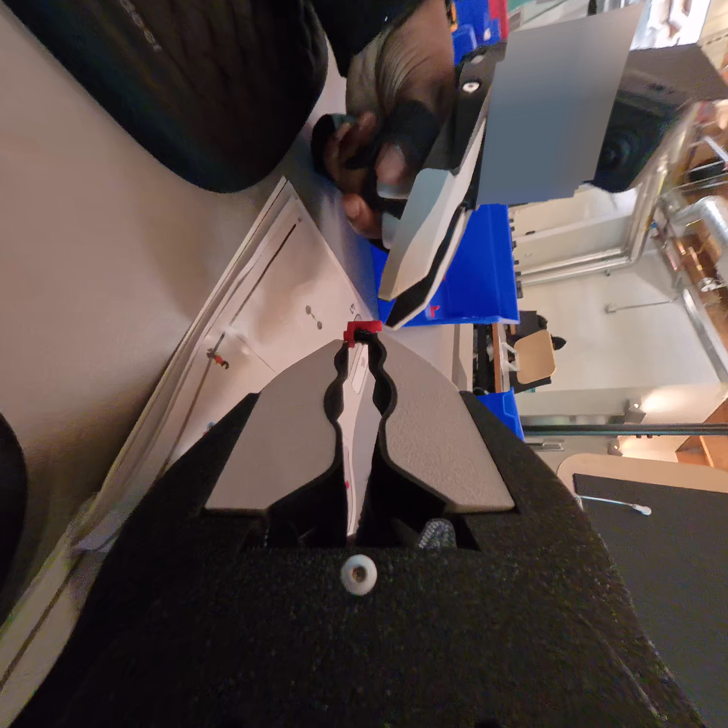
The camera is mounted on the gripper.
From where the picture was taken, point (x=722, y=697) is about 321 millimeters away.
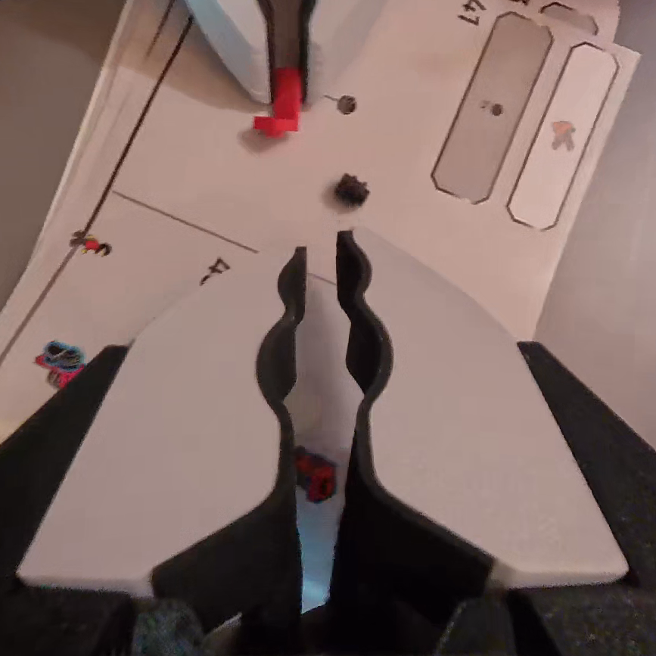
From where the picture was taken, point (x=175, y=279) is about 162 millimeters away.
